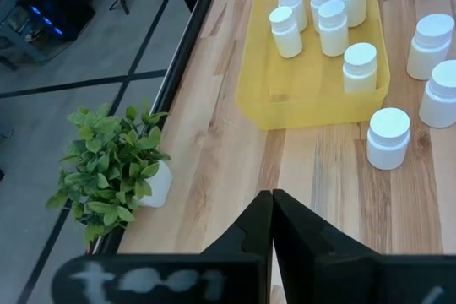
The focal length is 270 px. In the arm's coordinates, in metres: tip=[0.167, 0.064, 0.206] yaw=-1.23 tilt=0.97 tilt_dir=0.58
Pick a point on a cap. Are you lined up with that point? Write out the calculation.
Cap: pixel (453, 73)
Where the gripper would land if lowered straight down: (330, 282)
Offset right in the image ≈ 0.154 m
Offset up in the image ≈ 0.169 m
Image right, in the arm's axes = (cos(yaw), sin(yaw)) = (cos(-1.23), sin(-1.23)) = (0.334, -0.942)
Image up, in the arm's axes = (-sin(yaw), cos(yaw)) = (0.942, 0.334)
Move = offset right * image right + offset up * image up = 0.154 * (0.334, -0.942) + 0.169 * (0.942, 0.334) = (0.211, -0.089) m
Target = tip + move = (0.167, 0.064) + (0.211, -0.089) = (0.378, -0.025) m
Distance to move = sqrt(0.211^2 + (-0.089)^2) = 0.229 m
Lined up (within 0.02 m)? 0.229 >= 0.02, so no
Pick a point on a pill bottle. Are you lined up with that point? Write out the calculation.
Pill bottle: pixel (388, 133)
Where the gripper would land if lowered straight down: (330, 282)
Offset right in the image ≈ 0.081 m
Offset up in the image ≈ 0.115 m
Image right, in the arm's axes = (cos(yaw), sin(yaw)) = (cos(-1.23), sin(-1.23)) = (0.334, -0.942)
Image up, in the arm's axes = (-sin(yaw), cos(yaw)) = (0.942, 0.334)
Move = offset right * image right + offset up * image up = 0.081 * (0.334, -0.942) + 0.115 * (0.942, 0.334) = (0.135, -0.038) m
Target = tip + move = (0.167, 0.064) + (0.135, -0.038) = (0.302, 0.026) m
Distance to move = sqrt(0.135^2 + (-0.038)^2) = 0.140 m
Lined up (within 0.02 m)? 0.140 >= 0.02, so no
